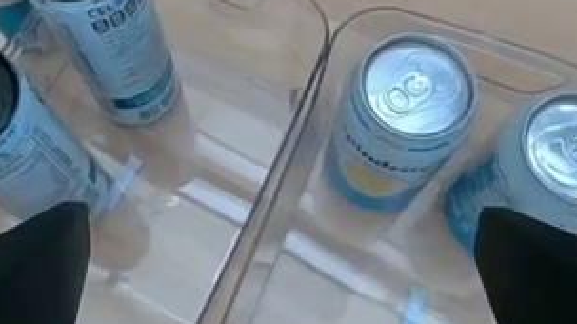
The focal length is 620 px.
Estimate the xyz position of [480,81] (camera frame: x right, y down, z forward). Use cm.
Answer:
(13.2, -5.7, 44.0)

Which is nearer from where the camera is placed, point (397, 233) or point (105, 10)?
point (105, 10)

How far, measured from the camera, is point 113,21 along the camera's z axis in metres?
0.29

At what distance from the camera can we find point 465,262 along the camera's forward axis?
40.1 centimetres

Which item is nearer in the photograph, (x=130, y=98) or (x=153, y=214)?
(x=130, y=98)

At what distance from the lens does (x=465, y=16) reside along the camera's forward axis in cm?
45.5

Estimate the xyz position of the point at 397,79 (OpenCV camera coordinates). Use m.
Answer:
(0.051, -0.040, 0.298)

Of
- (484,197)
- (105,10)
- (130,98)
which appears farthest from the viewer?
(130,98)

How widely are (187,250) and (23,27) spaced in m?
0.19

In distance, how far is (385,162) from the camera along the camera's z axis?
1.020 feet

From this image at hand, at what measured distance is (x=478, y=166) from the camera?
1.100 feet

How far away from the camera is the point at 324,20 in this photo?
0.45m

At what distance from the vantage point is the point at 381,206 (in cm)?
39.2

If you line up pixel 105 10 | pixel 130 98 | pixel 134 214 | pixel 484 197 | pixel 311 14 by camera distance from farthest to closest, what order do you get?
pixel 311 14, pixel 134 214, pixel 130 98, pixel 484 197, pixel 105 10

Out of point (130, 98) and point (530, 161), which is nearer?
point (530, 161)

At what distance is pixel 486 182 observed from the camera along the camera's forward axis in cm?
32.1

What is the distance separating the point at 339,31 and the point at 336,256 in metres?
0.16

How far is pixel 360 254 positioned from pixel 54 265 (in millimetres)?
325

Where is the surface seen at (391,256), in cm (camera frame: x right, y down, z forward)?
(6.3, 5.8, 40.0)

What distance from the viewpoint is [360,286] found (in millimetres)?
394

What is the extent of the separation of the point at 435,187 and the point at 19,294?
1.184ft

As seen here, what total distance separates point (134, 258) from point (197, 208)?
0.167 feet

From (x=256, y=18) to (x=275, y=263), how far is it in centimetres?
17.8
